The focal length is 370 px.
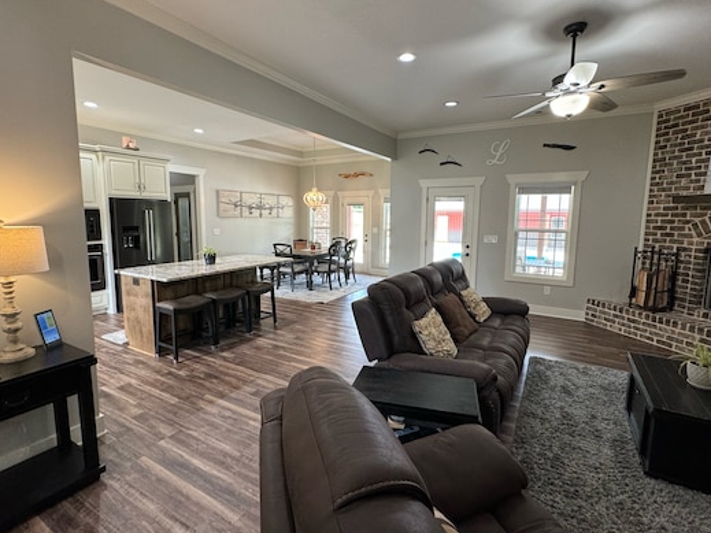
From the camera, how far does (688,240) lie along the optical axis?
14.7ft

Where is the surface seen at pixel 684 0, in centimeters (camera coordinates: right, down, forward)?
(219, -177, 242)

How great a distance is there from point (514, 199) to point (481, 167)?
717mm

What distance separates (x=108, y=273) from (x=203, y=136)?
8.77 feet

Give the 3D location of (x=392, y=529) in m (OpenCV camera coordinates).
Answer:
(0.06, 0.46, 0.66)

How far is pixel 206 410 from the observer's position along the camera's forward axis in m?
2.86

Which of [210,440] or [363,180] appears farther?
[363,180]

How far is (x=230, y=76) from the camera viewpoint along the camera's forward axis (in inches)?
125

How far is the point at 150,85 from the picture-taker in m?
3.62

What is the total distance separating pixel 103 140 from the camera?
5.32m

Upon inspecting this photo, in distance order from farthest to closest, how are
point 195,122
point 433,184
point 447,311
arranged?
point 433,184
point 195,122
point 447,311

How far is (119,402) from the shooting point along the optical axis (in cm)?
294

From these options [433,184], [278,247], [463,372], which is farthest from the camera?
[278,247]

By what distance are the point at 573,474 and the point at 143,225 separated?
5.90m

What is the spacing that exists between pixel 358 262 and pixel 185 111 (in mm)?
5621

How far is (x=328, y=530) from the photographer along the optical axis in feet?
2.29

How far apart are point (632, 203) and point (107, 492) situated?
6216 mm

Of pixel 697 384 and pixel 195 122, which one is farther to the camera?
pixel 195 122

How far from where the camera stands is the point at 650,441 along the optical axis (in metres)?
2.20

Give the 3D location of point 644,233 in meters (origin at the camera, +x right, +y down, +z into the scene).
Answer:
(3.84, -0.45, 4.91)

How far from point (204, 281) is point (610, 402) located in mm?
4235

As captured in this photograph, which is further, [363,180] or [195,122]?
[363,180]

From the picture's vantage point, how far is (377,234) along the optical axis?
9.02 metres
